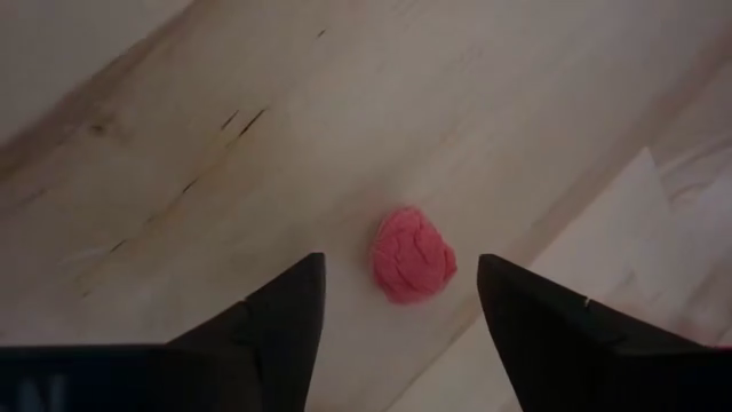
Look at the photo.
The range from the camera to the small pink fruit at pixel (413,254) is 5 in.
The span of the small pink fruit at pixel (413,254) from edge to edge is 1 in.
